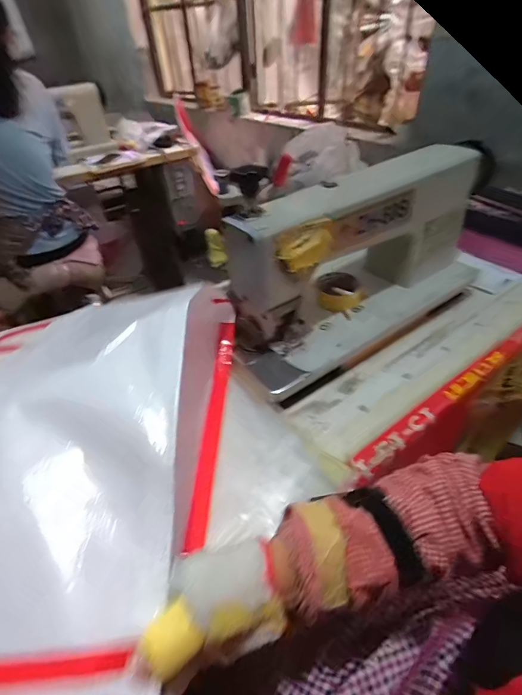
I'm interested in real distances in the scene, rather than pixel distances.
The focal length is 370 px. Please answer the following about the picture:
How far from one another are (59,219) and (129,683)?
1523 millimetres

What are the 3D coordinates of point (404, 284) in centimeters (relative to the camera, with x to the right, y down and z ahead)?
(29.4, -13.0, 75.8)

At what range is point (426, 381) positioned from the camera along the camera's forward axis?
0.58m

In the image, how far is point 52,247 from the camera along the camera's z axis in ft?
4.71

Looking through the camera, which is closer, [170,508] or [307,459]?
[170,508]

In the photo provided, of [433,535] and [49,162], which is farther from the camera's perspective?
[49,162]

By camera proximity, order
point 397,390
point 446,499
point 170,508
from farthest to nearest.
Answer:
point 397,390 > point 446,499 > point 170,508

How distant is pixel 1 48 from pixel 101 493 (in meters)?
1.54

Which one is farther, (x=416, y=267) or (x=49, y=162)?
(x=49, y=162)

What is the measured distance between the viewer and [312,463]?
1.514 feet

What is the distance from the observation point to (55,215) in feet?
4.54

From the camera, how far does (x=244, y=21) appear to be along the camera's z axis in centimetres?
205.0

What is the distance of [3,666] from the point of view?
0.709 ft

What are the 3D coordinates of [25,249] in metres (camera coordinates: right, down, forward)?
(-0.905, -0.377, 1.422)

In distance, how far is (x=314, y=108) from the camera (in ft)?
6.78

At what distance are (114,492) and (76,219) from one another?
1.44 m

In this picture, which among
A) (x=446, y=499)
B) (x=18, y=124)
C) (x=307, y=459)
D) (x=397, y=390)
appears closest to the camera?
(x=446, y=499)

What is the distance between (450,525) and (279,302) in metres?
0.33

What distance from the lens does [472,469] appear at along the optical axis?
328 mm

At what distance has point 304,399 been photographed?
549 mm

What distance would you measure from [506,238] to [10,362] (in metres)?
0.93

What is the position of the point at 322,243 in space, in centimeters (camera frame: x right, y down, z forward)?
(7.9, -13.4, 47.8)

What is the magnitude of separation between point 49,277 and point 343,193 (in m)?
1.17
